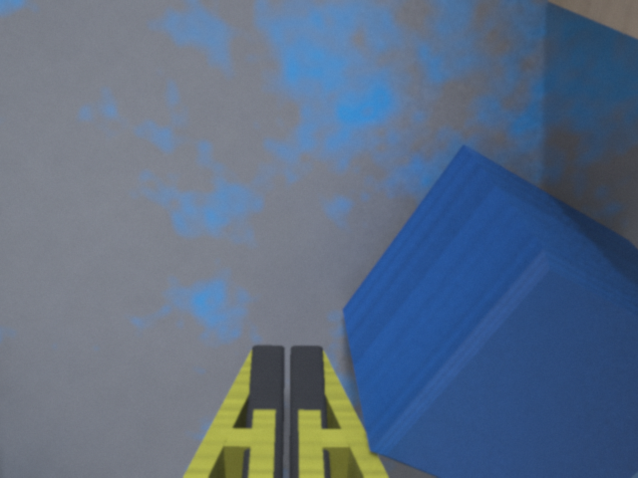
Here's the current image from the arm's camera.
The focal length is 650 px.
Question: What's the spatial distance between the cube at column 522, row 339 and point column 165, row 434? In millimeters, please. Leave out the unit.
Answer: 86

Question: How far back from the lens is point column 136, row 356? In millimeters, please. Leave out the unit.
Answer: 129

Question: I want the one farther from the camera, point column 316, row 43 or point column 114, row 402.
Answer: point column 114, row 402

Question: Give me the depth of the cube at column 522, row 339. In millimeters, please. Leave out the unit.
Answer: 85

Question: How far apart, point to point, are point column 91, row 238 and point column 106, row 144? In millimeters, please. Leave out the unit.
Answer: 18

